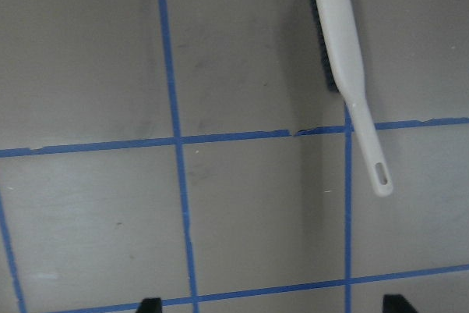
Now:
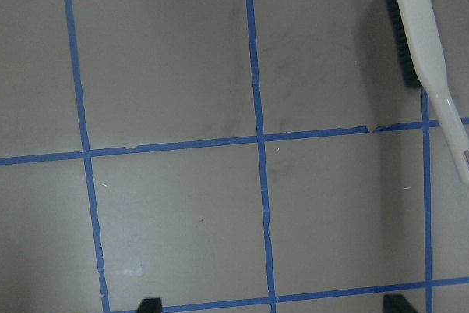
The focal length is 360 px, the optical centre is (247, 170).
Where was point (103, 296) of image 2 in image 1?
[18, 299]
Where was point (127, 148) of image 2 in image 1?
[32, 149]
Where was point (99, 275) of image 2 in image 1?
[12, 279]
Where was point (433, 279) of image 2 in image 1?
[352, 276]
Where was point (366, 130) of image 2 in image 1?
[288, 134]
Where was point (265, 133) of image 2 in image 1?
[182, 134]
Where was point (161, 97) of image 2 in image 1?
[67, 96]
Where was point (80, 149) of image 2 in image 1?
out of view
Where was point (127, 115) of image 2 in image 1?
[30, 114]
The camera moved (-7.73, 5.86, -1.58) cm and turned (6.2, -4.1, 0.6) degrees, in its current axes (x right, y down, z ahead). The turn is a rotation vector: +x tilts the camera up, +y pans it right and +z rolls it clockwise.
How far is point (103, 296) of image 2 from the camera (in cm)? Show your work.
Same point in image 1: (18, 299)
Lens distortion: small
Corrected for the turn = (18, 299) rotated by (-6.2, 4.1, -0.6) degrees = (45, 341)
Shift in x = 45 - 103 = -58 px
Pixels from centre = 45 - 247 = -202 px
Depth = (focal length × move right - pixels from centre × move ahead) / shift = (360 × (-7.73) - (-202) × (-1.58)) / (-58) = (-2782.8 - 319.16) / (-58) = -3101.96 / (-58) = 53.5 cm
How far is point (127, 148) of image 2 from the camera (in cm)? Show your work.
Same point in image 1: (32, 149)
Lens distortion: small
Corrected for the turn = (32, 149) rotated by (-6.2, 4.1, -0.6) degrees = (66, 190)
Shift in x = 66 - 127 = -61 px
Pixels from centre = 66 - 247 = -181 px
Depth = (focal length × move right - pixels from centre × move ahead) / shift = (360 × (-7.73) - (-181) × (-1.58)) / (-61) = (-2782.8 - 285.98) / (-61) = -3068.78 / (-61) = 50.3 cm
